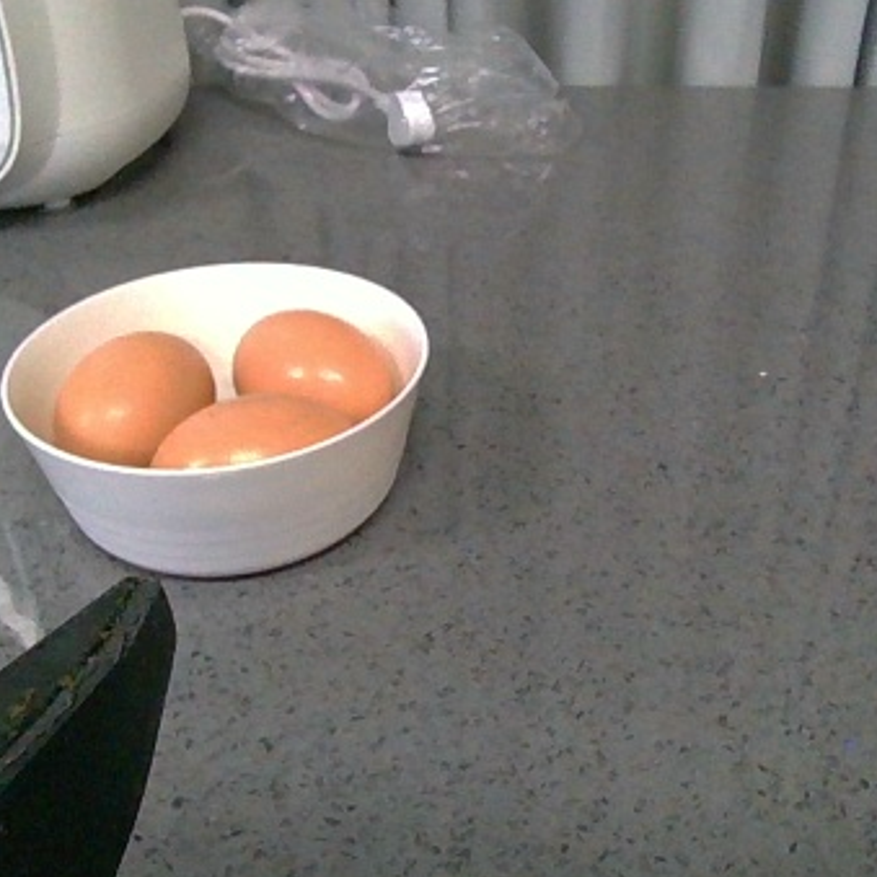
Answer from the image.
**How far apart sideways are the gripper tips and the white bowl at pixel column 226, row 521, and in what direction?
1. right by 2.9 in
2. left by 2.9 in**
2

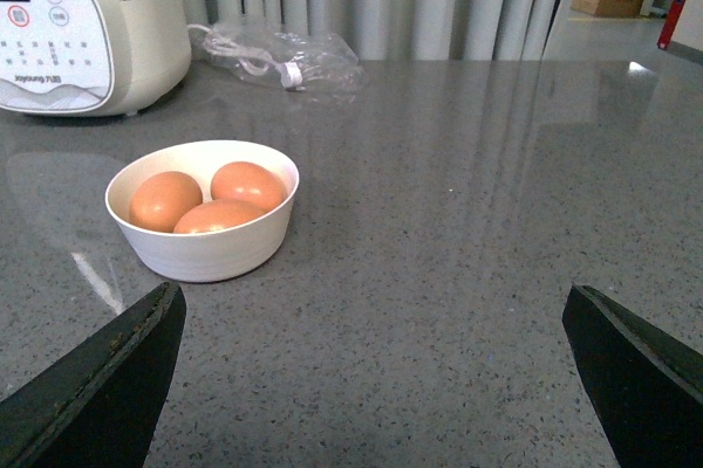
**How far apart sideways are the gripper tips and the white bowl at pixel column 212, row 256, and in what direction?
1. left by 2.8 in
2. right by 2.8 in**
1

